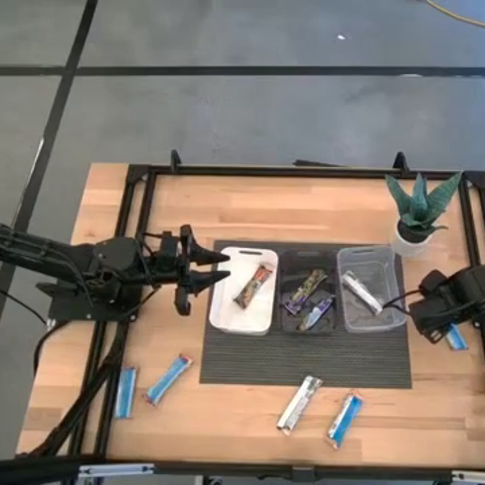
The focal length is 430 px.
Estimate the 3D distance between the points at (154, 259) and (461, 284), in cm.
56.0
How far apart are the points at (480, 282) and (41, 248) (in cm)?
78.5
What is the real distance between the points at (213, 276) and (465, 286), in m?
0.45
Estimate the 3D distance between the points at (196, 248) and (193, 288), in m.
0.08
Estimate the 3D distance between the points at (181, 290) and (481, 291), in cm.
52.2
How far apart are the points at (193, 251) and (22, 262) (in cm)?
33.9
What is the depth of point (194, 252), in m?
0.83
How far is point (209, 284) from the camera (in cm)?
82.7
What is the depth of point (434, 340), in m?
0.89
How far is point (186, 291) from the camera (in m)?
0.77
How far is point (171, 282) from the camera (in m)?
0.81
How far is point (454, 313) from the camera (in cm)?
77.5
